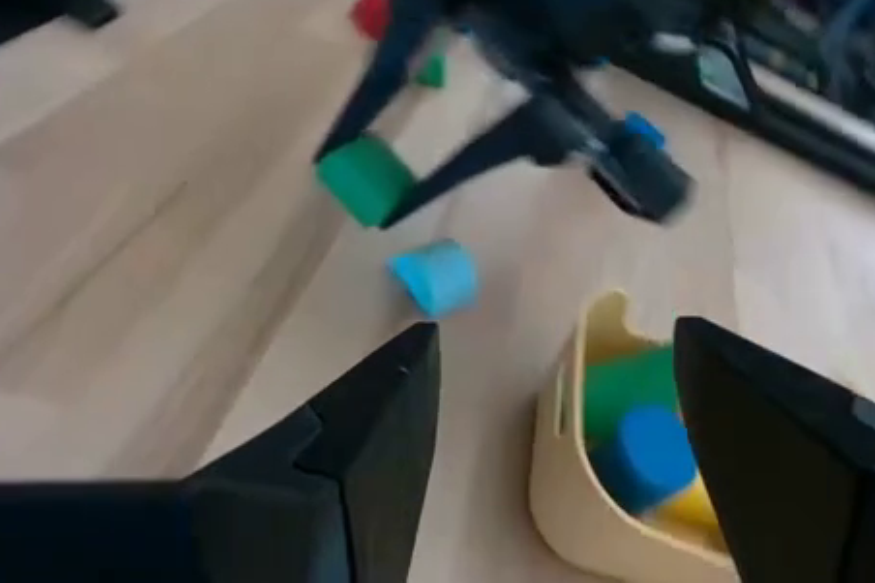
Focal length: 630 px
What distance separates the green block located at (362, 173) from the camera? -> approx. 9.3 in
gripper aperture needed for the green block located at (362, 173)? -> approx. 1.2 in
